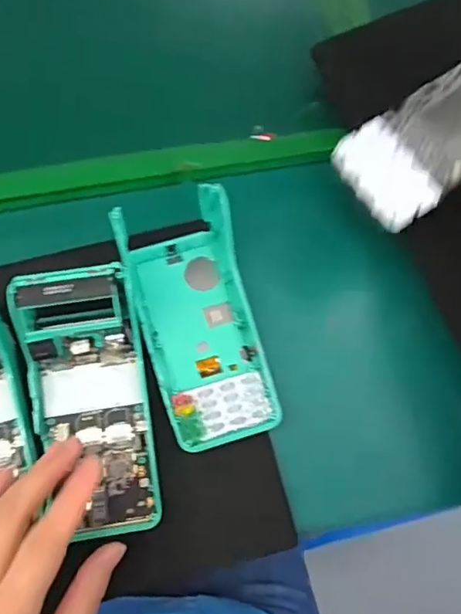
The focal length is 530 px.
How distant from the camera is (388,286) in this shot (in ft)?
1.479

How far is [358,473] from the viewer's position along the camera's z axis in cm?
43.3

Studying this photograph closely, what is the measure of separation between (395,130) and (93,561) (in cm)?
31.7

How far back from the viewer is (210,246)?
401 mm

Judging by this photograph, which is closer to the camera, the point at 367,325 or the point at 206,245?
the point at 206,245

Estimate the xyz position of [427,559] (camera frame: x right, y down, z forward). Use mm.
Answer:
(239, 311, 645)

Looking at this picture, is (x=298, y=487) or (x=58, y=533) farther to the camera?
(x=298, y=487)

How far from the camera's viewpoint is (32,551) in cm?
24.9

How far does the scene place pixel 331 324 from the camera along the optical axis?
46.5cm

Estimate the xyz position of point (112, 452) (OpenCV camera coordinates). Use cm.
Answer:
(-8.1, 10.0, 34.4)

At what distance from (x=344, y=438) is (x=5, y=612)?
0.961ft

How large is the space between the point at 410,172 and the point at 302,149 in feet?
0.338

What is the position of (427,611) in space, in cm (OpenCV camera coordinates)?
(23.2, 36.3, 62.1)

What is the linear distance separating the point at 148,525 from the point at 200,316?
149 millimetres

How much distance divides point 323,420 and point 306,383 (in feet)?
0.113

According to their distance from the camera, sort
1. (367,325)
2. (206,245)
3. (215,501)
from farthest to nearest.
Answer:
(367,325) → (206,245) → (215,501)

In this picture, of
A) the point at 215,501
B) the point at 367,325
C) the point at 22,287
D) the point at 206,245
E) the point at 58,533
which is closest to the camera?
the point at 58,533

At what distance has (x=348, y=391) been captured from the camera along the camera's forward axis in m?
0.452

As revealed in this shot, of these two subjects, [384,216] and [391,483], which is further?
[391,483]

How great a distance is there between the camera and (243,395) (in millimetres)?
372

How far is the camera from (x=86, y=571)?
27.7cm

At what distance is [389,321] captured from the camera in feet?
1.477

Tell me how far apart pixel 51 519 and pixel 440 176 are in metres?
0.298
